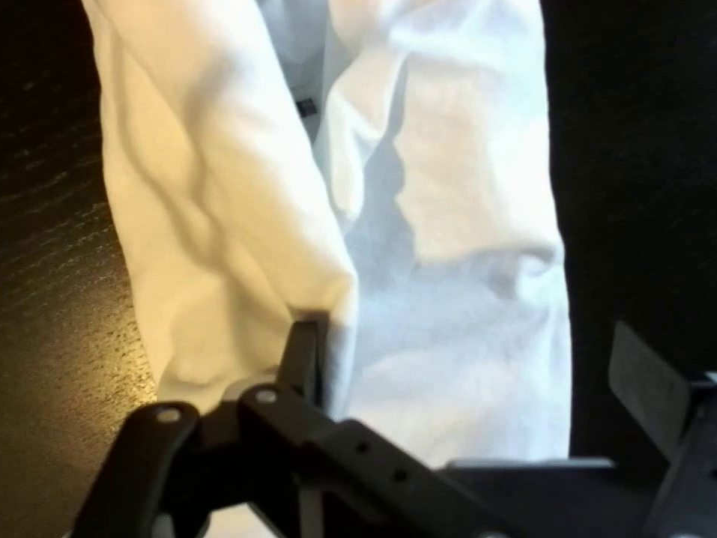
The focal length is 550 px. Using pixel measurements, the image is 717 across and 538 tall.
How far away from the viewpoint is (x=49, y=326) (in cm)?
22.8

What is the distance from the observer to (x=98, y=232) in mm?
224

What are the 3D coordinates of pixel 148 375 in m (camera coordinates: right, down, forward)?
(-0.087, 0.044, 0.228)

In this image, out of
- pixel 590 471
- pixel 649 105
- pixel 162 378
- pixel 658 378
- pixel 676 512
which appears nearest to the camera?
pixel 676 512

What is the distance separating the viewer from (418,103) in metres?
0.187

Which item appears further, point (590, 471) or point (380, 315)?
point (380, 315)

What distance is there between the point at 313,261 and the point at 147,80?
7.9cm

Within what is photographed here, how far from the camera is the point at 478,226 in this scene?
18.8 cm

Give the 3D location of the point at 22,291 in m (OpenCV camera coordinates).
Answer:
(-0.138, 0.009, 0.227)

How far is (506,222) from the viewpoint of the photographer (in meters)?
0.187

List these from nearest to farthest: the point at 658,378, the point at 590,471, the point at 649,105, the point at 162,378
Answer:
the point at 590,471
the point at 658,378
the point at 162,378
the point at 649,105

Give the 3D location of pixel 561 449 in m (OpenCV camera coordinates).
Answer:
(0.071, 0.064, 0.192)

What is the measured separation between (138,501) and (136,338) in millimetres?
152

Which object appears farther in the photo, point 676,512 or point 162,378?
point 162,378

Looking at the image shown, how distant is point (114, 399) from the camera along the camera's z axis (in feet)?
0.753

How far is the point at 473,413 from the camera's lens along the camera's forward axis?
0.609 ft

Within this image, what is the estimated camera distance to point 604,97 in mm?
217

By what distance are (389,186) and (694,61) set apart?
0.445ft

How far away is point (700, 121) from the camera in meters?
0.217

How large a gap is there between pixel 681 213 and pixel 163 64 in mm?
199

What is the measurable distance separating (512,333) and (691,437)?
3.85 inches

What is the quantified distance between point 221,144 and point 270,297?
48 mm

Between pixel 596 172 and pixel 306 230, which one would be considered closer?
pixel 306 230
